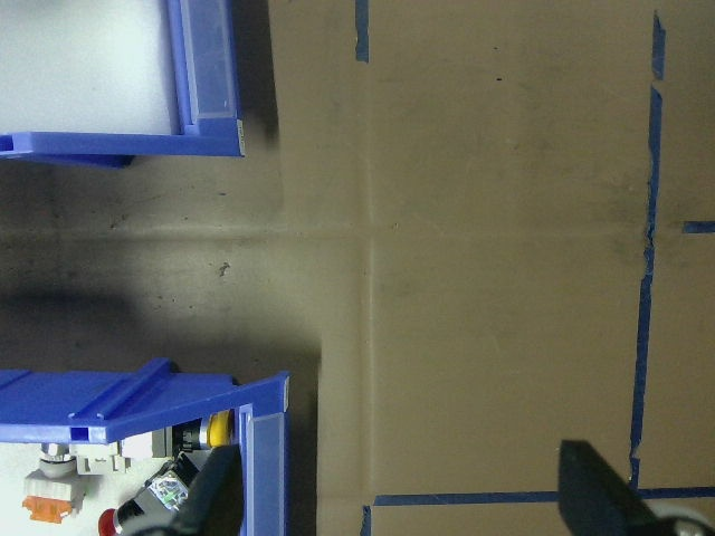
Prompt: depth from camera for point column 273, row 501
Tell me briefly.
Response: In this image, the depth of point column 273, row 501 is roughly 0.379 meters.

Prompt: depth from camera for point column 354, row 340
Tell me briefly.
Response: In this image, the depth of point column 354, row 340 is roughly 0.435 meters.

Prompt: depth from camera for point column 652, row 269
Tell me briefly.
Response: In this image, the depth of point column 652, row 269 is roughly 0.432 meters.

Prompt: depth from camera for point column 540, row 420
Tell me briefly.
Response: In this image, the depth of point column 540, row 420 is roughly 0.447 meters.

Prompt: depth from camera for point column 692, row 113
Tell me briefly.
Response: In this image, the depth of point column 692, row 113 is roughly 0.417 meters.

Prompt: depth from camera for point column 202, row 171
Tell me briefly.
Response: In this image, the depth of point column 202, row 171 is roughly 0.415 meters.

